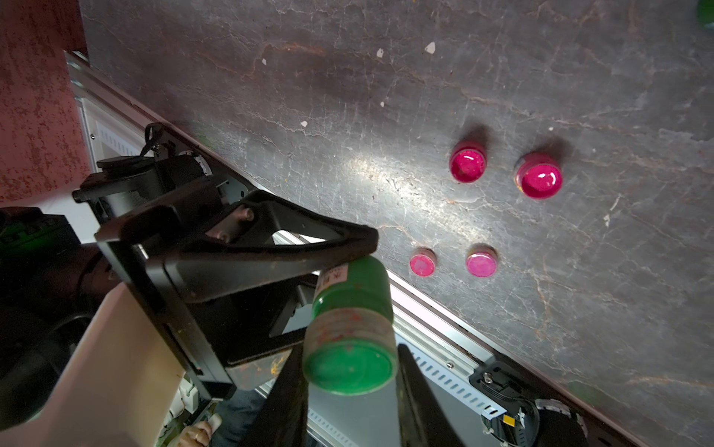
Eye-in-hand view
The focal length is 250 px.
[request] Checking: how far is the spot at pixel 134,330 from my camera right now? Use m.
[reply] Looks like 0.102 m.
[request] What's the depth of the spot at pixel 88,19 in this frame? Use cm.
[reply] Estimated at 38.1 cm.
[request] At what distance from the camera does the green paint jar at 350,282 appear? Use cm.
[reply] Maybe 9.6 cm.
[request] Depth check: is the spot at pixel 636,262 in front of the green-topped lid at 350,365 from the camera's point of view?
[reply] No.
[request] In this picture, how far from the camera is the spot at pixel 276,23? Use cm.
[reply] It's about 27.5 cm away.
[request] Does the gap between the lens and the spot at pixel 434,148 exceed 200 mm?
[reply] Yes.
